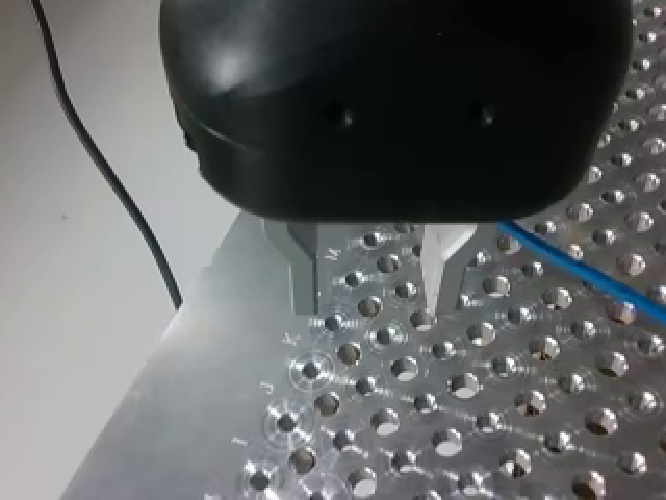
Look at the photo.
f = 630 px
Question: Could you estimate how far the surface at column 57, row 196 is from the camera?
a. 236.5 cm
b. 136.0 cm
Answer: b. 136.0 cm

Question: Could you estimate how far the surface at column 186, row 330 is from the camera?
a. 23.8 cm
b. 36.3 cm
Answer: a. 23.8 cm

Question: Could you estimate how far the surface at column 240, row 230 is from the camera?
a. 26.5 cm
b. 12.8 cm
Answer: a. 26.5 cm

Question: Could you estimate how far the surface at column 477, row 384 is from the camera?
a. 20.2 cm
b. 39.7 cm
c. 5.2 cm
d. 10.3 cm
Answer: a. 20.2 cm

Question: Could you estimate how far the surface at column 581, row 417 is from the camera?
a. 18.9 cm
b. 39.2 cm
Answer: a. 18.9 cm

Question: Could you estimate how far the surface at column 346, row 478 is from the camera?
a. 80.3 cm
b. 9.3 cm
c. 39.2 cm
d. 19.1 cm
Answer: d. 19.1 cm

